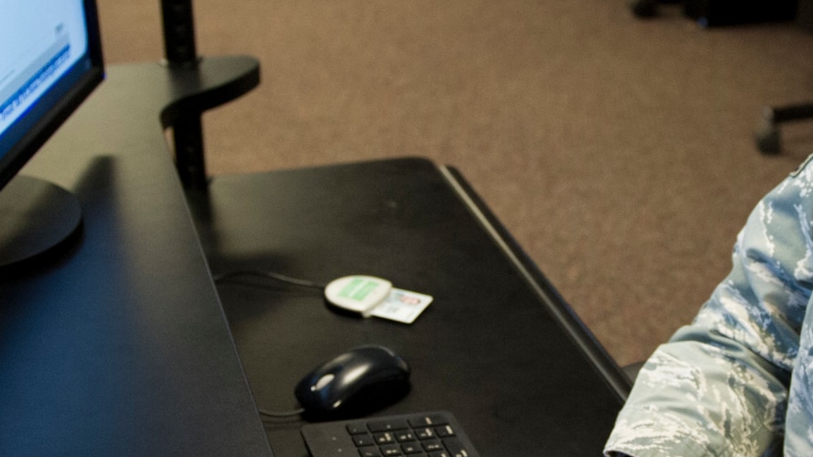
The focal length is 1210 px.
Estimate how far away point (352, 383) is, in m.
1.011
